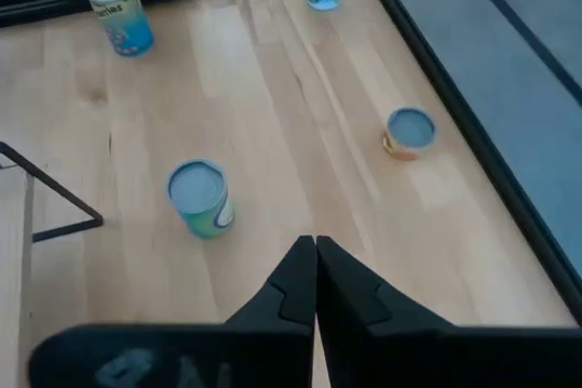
Q1. Work out how long the teal can at (197, 183) is.
A1. Approx. 0.093 m.

Q2. Is the breadth of the teal can at (197, 183) smaller than 0.043 m? (Y/N)
A2. N.

Q3. What's the depth of the teal can at (197, 183) in this frame?
A3. Approx. 0.379 m.

